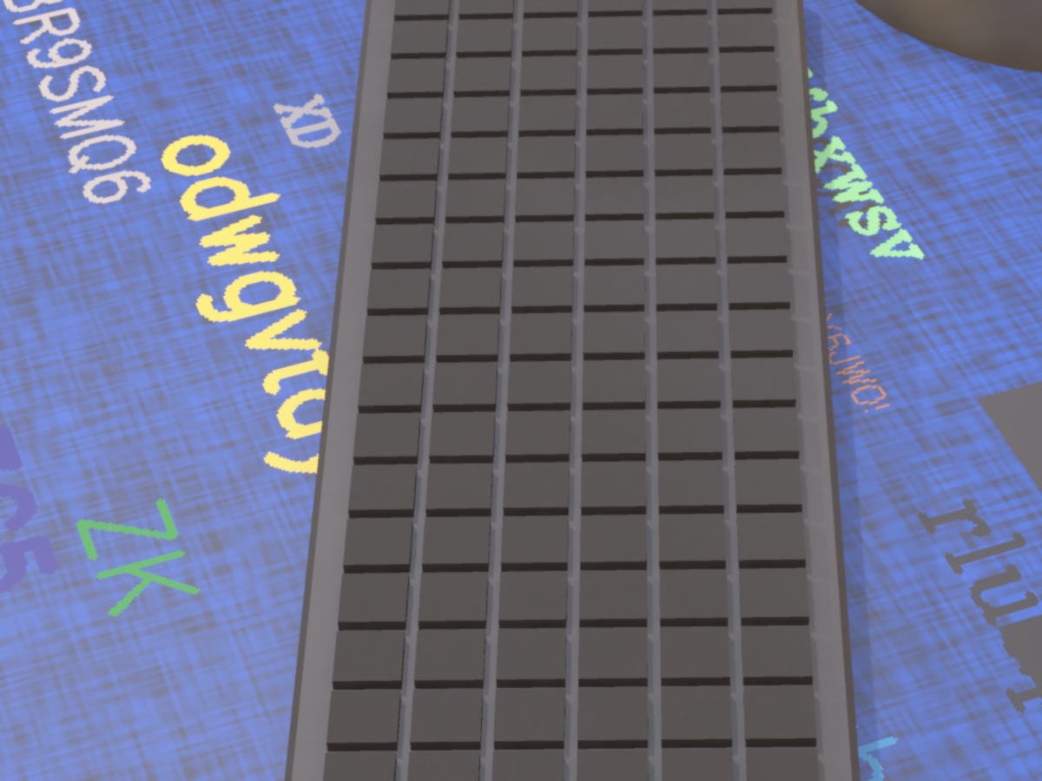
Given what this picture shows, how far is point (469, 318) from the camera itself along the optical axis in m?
0.826

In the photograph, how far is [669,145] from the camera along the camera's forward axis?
2.881ft

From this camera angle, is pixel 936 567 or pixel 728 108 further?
pixel 728 108

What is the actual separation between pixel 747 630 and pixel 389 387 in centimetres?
12.4

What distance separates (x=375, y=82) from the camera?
911 millimetres

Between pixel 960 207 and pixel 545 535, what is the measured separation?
184 millimetres

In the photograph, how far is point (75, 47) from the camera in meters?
0.954

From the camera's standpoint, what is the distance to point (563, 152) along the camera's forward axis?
87.8 centimetres

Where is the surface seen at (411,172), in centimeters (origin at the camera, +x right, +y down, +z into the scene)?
(-3.0, -6.0, 87.4)

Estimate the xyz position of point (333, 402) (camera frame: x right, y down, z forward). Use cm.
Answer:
(-4.8, 0.3, 80.9)

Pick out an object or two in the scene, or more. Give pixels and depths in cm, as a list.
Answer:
- keyboard [577,408]: 80.3 cm

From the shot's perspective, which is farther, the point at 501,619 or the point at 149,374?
the point at 149,374

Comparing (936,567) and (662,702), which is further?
(936,567)

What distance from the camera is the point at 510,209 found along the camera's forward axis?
86.5 centimetres

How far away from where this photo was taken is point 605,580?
29.65 inches

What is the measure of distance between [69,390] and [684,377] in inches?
6.47

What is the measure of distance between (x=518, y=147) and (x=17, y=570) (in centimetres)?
19.2

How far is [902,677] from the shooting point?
749 millimetres
